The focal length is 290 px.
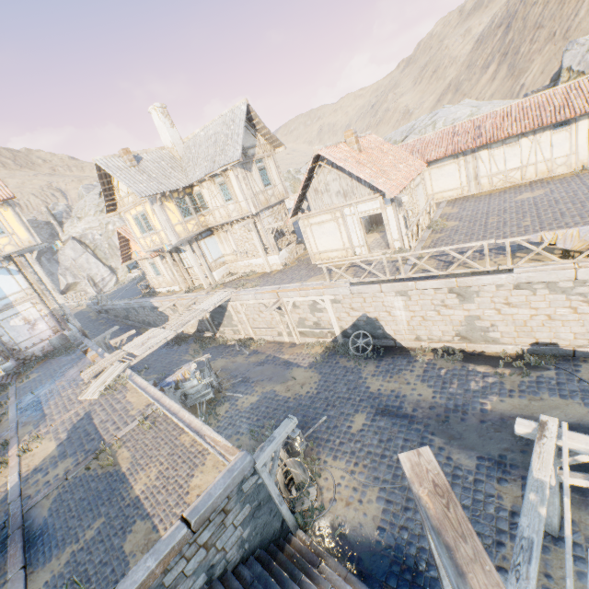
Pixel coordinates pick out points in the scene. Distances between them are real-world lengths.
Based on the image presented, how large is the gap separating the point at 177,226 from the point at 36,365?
1305 centimetres

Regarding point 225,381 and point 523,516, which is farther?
point 225,381

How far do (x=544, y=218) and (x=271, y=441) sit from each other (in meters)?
14.4

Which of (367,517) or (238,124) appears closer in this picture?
(367,517)

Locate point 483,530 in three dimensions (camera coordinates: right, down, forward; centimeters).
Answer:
(435, 543, 677)

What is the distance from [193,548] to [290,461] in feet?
11.7

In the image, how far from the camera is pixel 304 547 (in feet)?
24.3

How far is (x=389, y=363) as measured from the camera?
42.2 ft

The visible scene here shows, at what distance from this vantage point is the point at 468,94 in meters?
55.2

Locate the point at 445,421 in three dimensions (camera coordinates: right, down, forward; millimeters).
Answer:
(4880, 4108, 9492)

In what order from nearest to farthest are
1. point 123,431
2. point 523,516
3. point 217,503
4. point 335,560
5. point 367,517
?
1. point 523,516
2. point 217,503
3. point 335,560
4. point 367,517
5. point 123,431

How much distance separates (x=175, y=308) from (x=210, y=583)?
1789 cm

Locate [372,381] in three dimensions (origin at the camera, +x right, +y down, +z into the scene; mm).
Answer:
(3233, 3615, 12242)

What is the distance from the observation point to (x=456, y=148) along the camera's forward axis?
1884 centimetres

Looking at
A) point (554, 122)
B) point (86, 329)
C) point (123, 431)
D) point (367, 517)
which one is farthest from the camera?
point (86, 329)

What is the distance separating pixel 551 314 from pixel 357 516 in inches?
351

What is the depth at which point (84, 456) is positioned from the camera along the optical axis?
352 inches

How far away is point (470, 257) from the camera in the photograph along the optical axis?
1188 cm

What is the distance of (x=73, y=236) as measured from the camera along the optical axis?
171 ft

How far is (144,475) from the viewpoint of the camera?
7.42 m

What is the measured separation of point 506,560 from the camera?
6.22 metres

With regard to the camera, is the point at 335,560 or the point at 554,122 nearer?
the point at 335,560

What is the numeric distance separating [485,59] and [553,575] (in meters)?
79.7
